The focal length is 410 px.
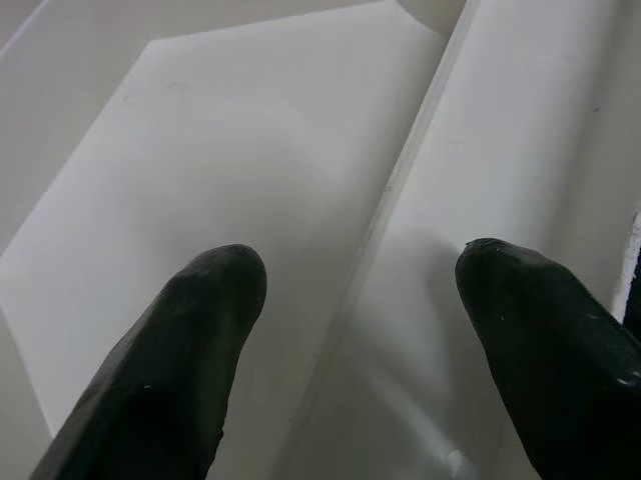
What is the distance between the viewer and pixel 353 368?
10.2 cm

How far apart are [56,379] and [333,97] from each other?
16.5 centimetres

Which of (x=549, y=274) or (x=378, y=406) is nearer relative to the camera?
(x=549, y=274)

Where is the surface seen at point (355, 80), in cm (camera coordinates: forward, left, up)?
(17.6, -1.2, 6.9)

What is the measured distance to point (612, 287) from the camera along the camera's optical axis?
0.088m

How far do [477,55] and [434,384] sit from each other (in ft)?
0.341

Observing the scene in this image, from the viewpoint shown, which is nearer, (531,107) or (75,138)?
(531,107)

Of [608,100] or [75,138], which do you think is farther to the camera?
[75,138]

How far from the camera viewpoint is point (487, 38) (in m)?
0.134

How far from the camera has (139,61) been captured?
252mm

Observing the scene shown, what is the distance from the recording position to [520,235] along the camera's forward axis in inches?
4.24

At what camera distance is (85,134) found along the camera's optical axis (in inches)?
9.59

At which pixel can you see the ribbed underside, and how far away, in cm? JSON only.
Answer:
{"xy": [300, 150], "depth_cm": 16.8}

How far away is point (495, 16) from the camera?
0.136 meters

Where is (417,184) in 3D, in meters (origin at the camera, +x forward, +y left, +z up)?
(0.119, -0.026, 0.016)

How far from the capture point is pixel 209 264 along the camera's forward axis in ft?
0.274

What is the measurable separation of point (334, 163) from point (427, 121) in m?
0.043

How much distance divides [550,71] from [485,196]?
0.049 m
